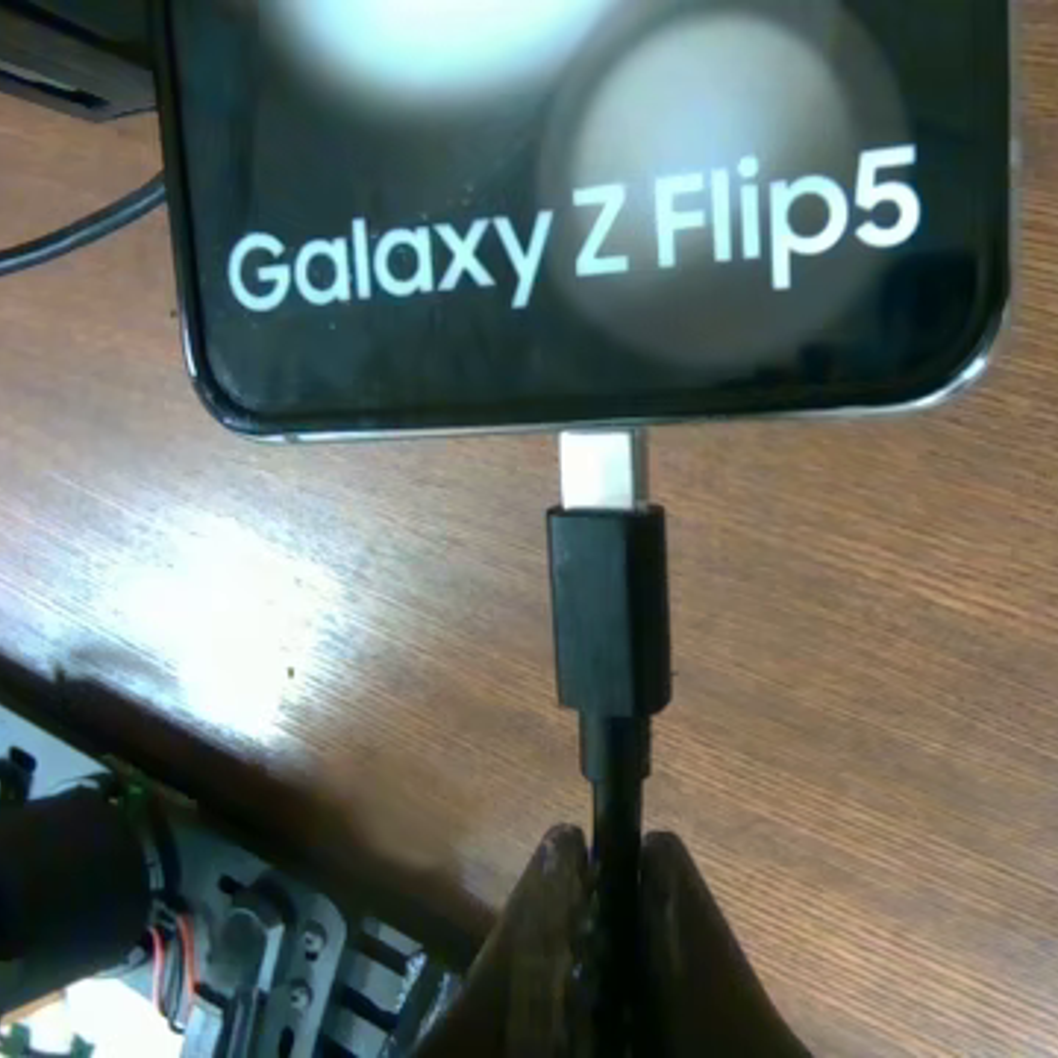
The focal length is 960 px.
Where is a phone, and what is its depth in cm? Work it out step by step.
Position in the image: (553, 216)
Endpoints: (174, 220), (1012, 220)
Size in pixels = 1012 - 174 = 838 px
Actual size ≈ 6.7 cm
Distance from the camera = focal length * actual size / size in pixels = 960 * 6.7 / 838 = 7.7 cm
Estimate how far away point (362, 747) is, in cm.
33.3
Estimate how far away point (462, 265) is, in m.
0.075
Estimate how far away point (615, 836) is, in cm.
9.0
